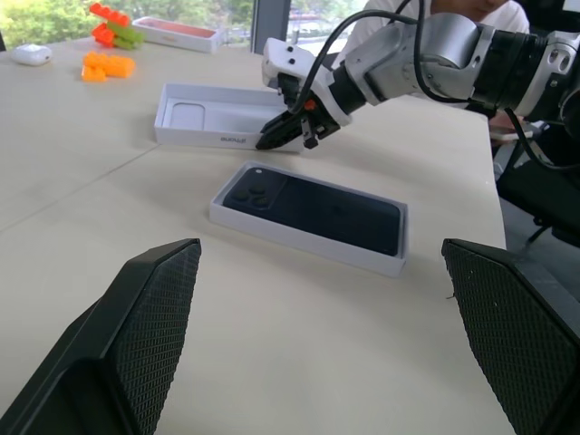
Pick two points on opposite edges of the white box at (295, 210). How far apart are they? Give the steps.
Actual size: about 16.6 cm
Endpoints: (221, 188), (407, 243)
Apparent size = sqrt((407 - 221)^2 + (243 - 188)^2) = 194 px
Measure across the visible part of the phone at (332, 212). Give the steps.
Actual size: about 15.4 cm
Endpoints: (234, 185), (400, 232)
Apparent size = sqrt((400 - 234)^2 + (232 - 185)^2) = 173 px
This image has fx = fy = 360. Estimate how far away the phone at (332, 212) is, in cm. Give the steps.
Depth = focal length * actual size / apparent size = 360 * 15.4 / 173 = 32.0 cm
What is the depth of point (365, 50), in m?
0.329
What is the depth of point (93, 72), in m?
0.521
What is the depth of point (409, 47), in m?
0.300
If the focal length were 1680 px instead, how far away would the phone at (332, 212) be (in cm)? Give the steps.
Depth = focal length * actual size / apparent size = 1680 * 15.4 / 173 = 149.5 cm
